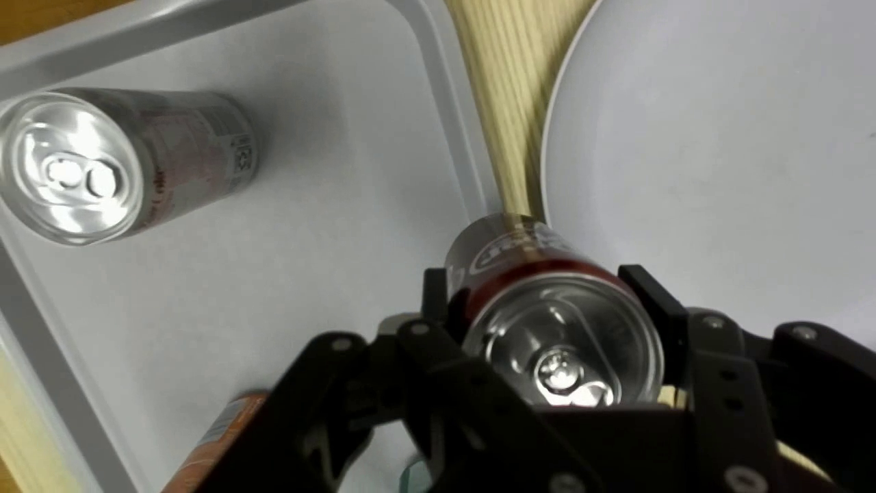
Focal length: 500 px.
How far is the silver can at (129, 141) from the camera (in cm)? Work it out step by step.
Actual size ≈ 5.6 cm
Edge pixels: (129, 90), (129, 236)
Apparent size = 236 - 90 = 146 px
Depth = focal length × actual size / apparent size = 500 × 5.6 / 146 = 19.2 cm
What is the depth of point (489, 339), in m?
0.14
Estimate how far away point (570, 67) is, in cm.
24.7
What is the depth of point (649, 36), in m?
0.25
